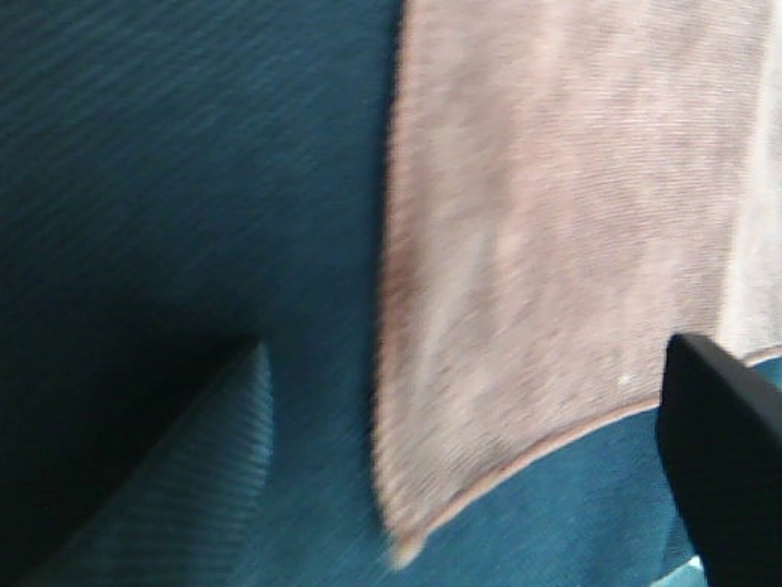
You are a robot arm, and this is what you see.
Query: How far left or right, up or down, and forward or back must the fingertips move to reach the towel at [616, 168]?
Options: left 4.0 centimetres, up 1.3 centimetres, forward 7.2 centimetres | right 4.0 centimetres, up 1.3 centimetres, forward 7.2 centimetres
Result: right 4.0 centimetres, up 1.3 centimetres, forward 7.2 centimetres
